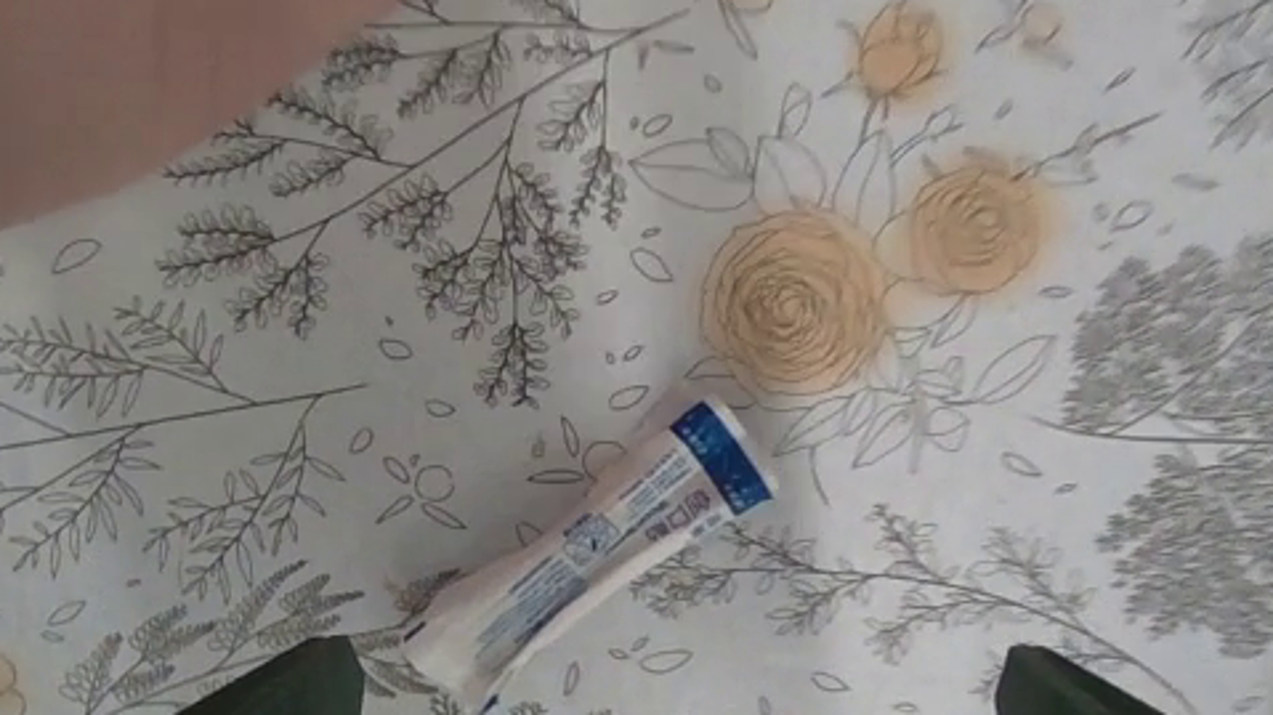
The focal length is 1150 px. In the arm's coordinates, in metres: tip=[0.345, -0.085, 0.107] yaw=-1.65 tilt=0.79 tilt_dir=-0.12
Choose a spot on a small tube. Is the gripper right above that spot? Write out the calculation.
Small tube: at (681, 482)
Where the gripper would land: (669, 570)
Offset right in the image ≈ 0.002 m
Offset up in the image ≈ 0.019 m
Image right, in the arm's axes = (cos(yaw), sin(yaw)) = (cos(-1.65), sin(-1.65)) = (-0.079, -0.997)
Image up, in the arm's axes = (-sin(yaw), cos(yaw)) = (0.997, -0.079)
Move = offset right × image right + offset up × image up = 0.002 × (-0.079, -0.997) + 0.019 × (0.997, -0.079) = (0.019, -0.003) m
Target = tip + move = (0.345, -0.085) + (0.019, -0.003) = (0.364, -0.088) m
Distance to move = √(0.019² + (-0.003)²) = 0.019 m
Lined up (within 0.02 m)? 0.019 < 0.02, so yes
